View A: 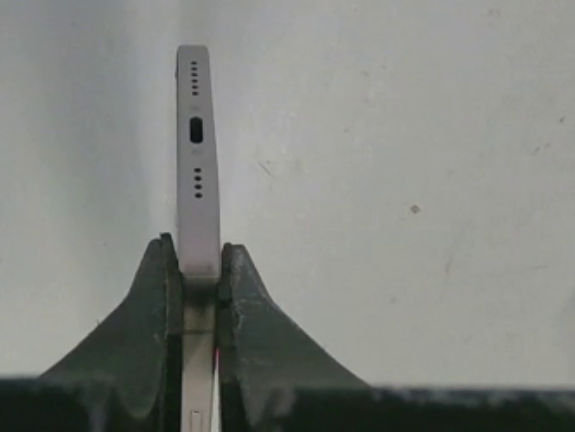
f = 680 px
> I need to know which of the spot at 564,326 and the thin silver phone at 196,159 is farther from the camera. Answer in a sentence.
That would be the spot at 564,326.
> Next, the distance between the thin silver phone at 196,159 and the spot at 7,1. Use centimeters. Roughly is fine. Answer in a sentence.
I get 13 cm.
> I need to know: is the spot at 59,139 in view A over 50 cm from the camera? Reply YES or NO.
NO
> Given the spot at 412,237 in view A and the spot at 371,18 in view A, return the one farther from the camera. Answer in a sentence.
My answer is the spot at 412,237 in view A.
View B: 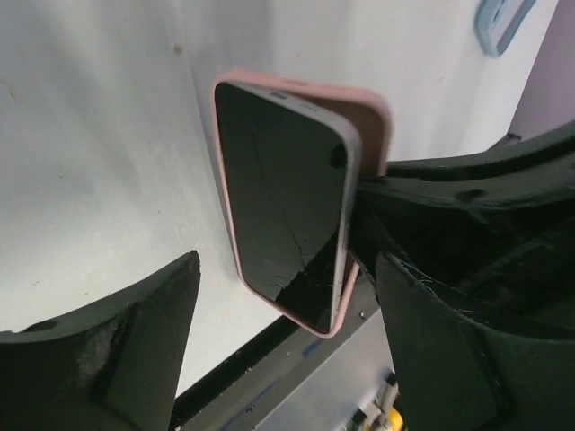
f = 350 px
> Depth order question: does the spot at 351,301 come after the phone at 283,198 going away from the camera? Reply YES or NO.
YES
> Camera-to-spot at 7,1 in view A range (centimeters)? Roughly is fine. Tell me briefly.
Around 23 cm.
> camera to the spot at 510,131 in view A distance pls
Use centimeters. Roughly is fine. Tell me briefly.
30 cm or so.
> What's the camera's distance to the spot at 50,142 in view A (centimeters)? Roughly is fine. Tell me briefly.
Estimated at 26 cm.
